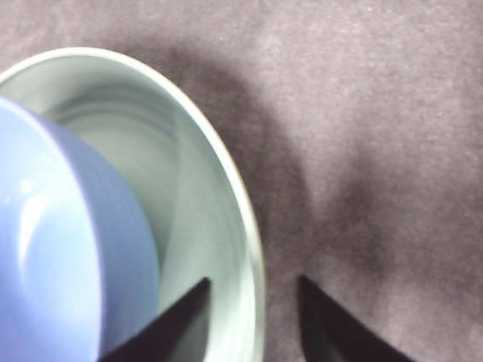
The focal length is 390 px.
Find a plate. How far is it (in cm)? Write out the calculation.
Location: (203, 206)
Endpoints: (59, 49), (262, 361)
Size in pixels = sqrt((262 - 59)**2 + (361 - 49)**2) = 372 px
Actual size ~ 14.8 cm
Depth = focal length * actual size / size in pixels = 390 * 14.8 / 372 = 15.5 cm
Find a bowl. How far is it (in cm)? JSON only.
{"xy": [40, 275], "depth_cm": 17.7}
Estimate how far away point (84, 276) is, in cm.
16.6
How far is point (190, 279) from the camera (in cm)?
15.5
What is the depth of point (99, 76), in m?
0.163
